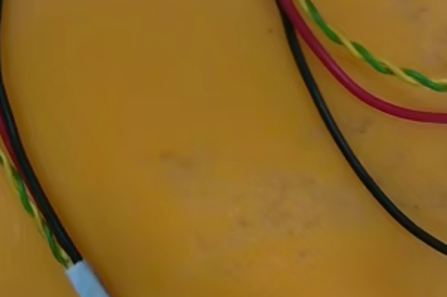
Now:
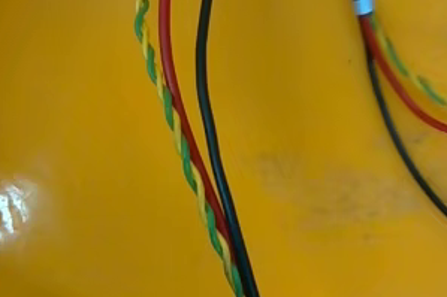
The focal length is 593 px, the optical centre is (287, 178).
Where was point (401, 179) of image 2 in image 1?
[342, 180]
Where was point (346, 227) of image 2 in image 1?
[276, 243]
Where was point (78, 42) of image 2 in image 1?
out of view
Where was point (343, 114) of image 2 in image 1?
[264, 99]
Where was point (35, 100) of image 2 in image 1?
out of view
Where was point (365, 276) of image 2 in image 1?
out of view
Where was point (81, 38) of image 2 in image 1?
out of view
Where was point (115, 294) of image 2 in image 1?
out of view
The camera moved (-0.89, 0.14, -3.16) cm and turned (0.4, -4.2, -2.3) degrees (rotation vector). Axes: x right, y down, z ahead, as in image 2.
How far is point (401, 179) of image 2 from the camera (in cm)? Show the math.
Match in image 1: (342, 180)
Lens distortion: small
With the camera's turn undone = (342, 180) rotated by (-0.4, 4.2, 2.3) degrees = (386, 187)
Disparity in x = 386 − 401 = -15 px
Pixels from centre = 386 − 287 = 99 px
Depth = (focal length × move right − pixels from centre × move ahead) ÷ disparity = (593 × (-0.89) − 99 × (-3.16)) ÷ (-15) = (-527.77 − (-312.84)) ÷ (-15) = -214.93 ÷ (-15) = 14.3 cm
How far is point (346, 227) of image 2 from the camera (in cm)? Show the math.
Match in image 1: (276, 243)
Lens distortion: small
With the camera's turn undone = (276, 243) rotated by (-0.4, 4.2, 2.3) degrees = (317, 248)
Disparity in x = 317 − 346 = -29 px
Pixels from centre = 317 − 287 = 30 px
Depth = (focal length × move right − pixels from centre × move ahead) ÷ disparity = (593 × (-0.89) − 30 × (-3.16)) ÷ (-29) = (-527.77 − (-94.8)) ÷ (-29) = -432.97 ÷ (-29) = 14.9 cm
